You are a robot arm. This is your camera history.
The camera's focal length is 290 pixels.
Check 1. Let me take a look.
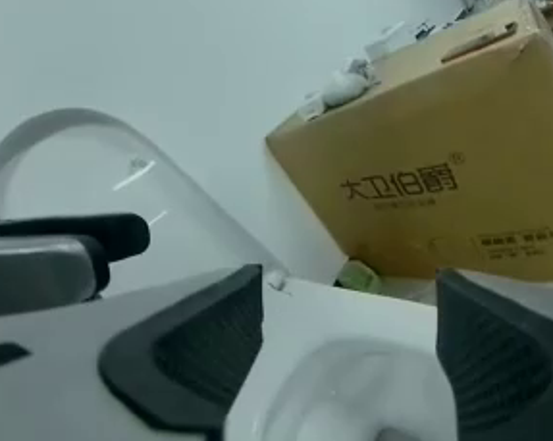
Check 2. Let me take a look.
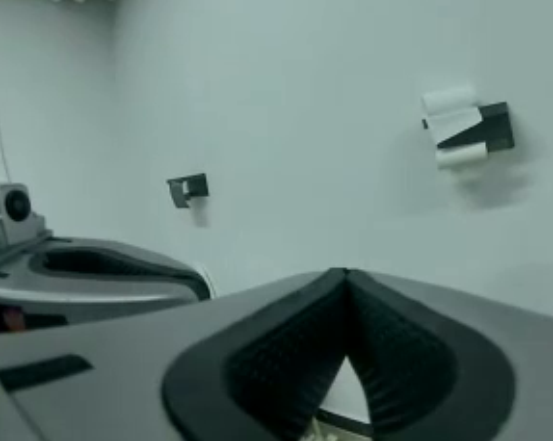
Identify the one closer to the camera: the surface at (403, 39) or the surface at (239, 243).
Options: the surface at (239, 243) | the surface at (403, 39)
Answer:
the surface at (403, 39)
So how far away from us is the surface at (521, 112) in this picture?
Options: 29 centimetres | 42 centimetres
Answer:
42 centimetres
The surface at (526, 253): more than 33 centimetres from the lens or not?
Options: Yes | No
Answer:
Yes
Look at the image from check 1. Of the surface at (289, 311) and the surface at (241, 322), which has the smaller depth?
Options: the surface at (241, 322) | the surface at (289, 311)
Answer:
the surface at (241, 322)
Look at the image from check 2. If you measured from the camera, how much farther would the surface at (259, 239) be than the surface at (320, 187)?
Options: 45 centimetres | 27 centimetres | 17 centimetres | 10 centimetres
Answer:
27 centimetres
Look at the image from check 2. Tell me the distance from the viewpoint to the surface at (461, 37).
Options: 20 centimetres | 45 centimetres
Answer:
45 centimetres
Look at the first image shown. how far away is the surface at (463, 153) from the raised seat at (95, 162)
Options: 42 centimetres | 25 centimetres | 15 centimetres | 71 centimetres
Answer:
71 centimetres
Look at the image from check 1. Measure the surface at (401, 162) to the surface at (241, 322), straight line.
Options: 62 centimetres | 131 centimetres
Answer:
62 centimetres
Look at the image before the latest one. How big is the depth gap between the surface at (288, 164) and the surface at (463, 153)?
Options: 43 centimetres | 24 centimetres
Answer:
43 centimetres
